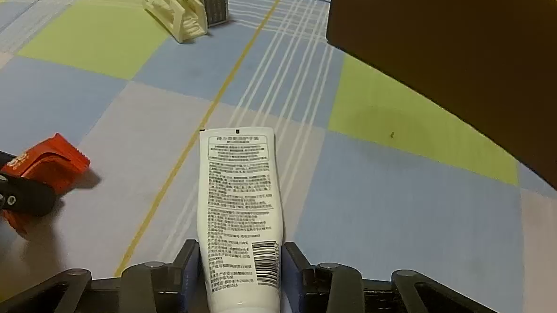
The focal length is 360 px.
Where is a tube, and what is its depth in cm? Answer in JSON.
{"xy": [240, 219], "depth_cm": 15.2}
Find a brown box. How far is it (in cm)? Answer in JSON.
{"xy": [534, 78], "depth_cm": 16.1}
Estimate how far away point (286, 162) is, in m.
0.206
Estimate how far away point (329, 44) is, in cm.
27.6
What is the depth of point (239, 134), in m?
0.206
